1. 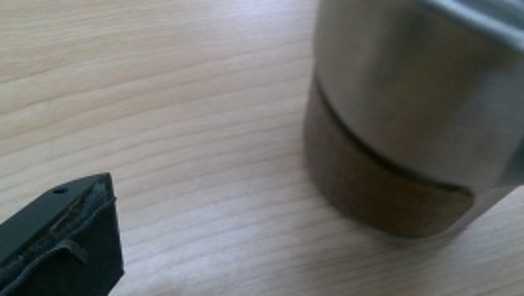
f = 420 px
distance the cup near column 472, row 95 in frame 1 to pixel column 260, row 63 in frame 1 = 10.3 centimetres
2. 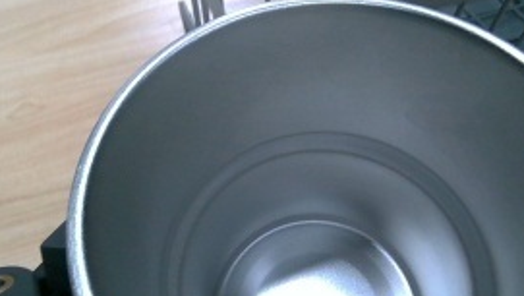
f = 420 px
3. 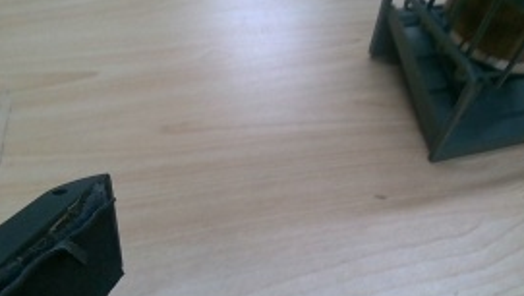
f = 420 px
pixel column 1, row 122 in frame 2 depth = 25.7 centimetres
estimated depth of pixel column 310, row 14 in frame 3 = 31.7 centimetres
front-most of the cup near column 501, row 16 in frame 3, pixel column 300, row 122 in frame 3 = the cup near column 501, row 16 in frame 3
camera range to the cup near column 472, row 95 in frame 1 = 7.0 centimetres
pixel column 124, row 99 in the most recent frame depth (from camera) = 25.6 centimetres
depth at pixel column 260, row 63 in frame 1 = 16.3 centimetres
